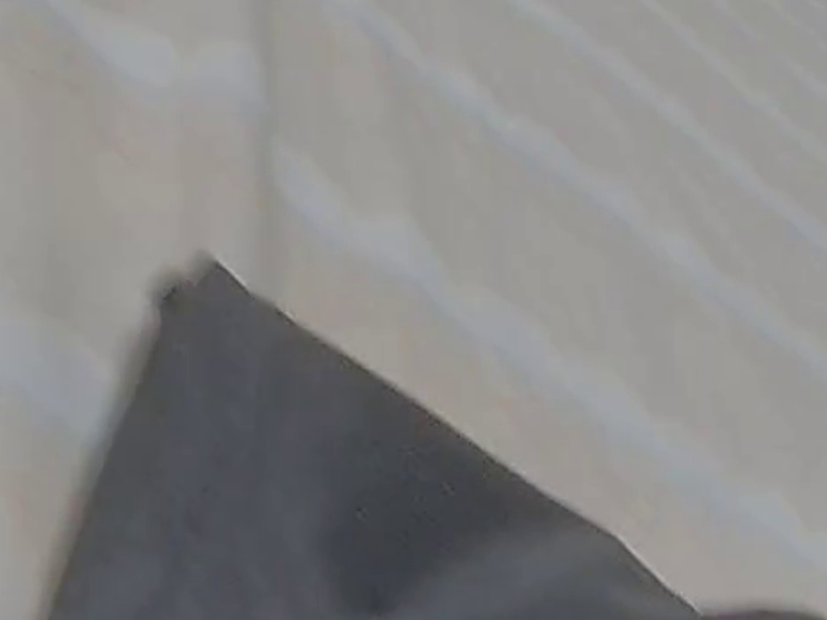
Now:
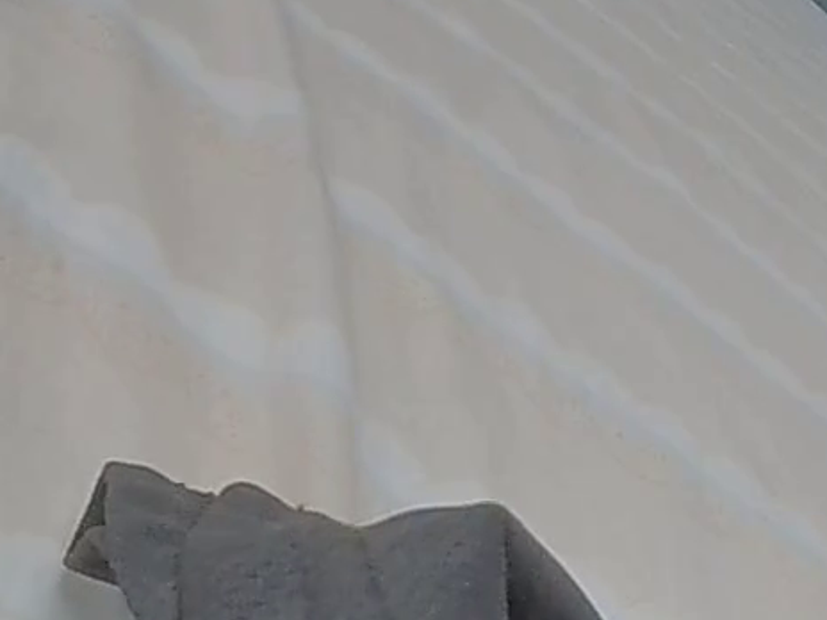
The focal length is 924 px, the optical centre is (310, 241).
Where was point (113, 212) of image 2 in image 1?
out of view
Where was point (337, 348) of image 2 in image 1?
[253, 73]
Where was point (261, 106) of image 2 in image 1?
out of view
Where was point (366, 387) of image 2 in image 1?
[284, 116]
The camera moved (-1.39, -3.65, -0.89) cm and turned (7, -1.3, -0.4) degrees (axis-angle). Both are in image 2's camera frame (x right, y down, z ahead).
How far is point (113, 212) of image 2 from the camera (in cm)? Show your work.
Same point in image 1: out of view, so can't triangulate
Depth by eye ≈ 20.8 cm
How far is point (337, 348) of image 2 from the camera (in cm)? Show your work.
Same point in image 1: (253, 73)
Lens distortion: small
Without the rotation = (253, 73) rotated by (-7, 1.3, 0.4) degrees = (275, 187)
Disparity in y = 187 − 348 = -161 px
Pixels from centre = 187 − 241 = -54 px
Depth = (focal length × move down − pixels from centre × move ahead) / disparity = (924 × (-3.65) − (-54) × (-0.89)) / (-161) = (-3372.6 − 48.06) / (-161) = -3420.66 / (-161) = 21.2 cm
